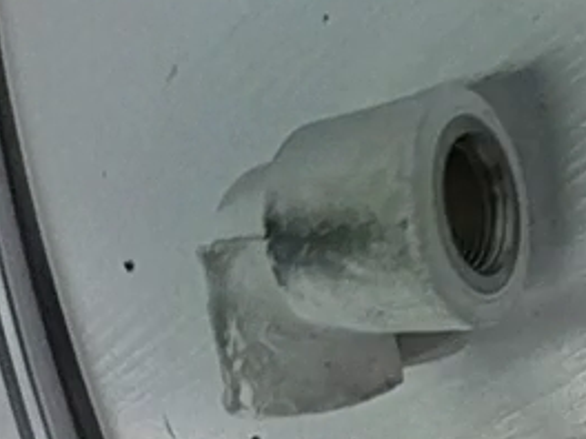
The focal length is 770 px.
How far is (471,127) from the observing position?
0.373 feet

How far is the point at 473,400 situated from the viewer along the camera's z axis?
0.137 m

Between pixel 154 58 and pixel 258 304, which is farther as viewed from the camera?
pixel 154 58

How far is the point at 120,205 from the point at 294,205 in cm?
10.9

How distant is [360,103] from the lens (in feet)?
0.507

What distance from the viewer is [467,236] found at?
0.376ft

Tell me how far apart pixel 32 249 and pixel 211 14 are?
0.356 ft

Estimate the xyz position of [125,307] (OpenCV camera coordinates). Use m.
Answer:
(-0.047, 0.025, 0.212)

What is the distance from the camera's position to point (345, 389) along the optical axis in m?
0.127

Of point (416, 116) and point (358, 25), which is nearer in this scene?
point (416, 116)

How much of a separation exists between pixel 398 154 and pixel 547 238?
0.038 meters

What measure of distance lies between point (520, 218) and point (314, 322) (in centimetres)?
3.8

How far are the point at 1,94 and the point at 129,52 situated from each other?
8.3cm

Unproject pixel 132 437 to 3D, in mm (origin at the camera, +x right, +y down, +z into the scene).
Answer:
(-47, 63, 213)

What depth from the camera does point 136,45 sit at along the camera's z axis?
0.210 meters

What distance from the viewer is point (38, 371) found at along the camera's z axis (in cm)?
23.5

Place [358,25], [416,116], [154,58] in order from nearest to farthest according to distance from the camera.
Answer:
[416,116] < [358,25] < [154,58]

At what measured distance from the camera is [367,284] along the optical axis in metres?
0.110

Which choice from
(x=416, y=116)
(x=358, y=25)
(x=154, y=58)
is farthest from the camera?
(x=154, y=58)

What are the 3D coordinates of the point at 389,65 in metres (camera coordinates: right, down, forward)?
(0.019, -0.031, 0.149)

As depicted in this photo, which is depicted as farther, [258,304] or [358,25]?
[358,25]

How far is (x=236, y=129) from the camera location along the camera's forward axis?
18.0 cm

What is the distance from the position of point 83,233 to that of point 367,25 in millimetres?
118
